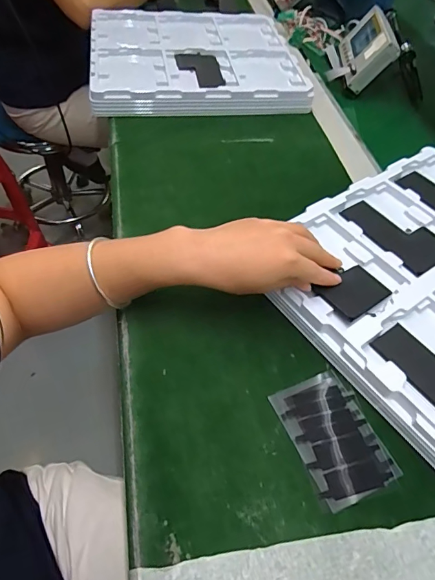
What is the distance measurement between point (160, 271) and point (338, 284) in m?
0.174

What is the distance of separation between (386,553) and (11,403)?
1044mm

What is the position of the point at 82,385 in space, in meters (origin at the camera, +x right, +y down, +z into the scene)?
(-0.364, 0.256, 1.119)

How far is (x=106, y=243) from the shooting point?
0.364 meters

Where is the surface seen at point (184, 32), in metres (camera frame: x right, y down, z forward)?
(-0.059, -0.463, 0.739)

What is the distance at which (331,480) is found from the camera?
12.51 inches

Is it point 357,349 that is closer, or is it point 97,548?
point 357,349

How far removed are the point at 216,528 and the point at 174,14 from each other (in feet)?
2.735

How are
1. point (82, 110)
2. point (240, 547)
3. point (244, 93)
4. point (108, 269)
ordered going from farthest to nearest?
point (82, 110) > point (244, 93) > point (108, 269) > point (240, 547)

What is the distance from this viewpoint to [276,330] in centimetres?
39.3

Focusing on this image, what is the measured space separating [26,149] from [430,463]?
1151mm

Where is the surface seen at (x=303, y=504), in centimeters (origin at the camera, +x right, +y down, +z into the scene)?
(6.2, 15.5, 30.5)

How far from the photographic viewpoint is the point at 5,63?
3.165 feet

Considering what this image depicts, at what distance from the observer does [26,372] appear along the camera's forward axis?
1.091 metres

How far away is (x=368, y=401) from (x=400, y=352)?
51mm

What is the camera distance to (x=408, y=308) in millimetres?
389

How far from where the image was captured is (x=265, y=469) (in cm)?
31.6

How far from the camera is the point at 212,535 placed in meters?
0.288

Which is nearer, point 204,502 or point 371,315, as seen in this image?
point 204,502

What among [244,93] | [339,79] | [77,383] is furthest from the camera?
[77,383]

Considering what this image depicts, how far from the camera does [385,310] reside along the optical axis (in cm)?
38.3

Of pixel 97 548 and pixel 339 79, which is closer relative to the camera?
pixel 97 548

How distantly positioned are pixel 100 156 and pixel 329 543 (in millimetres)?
1362
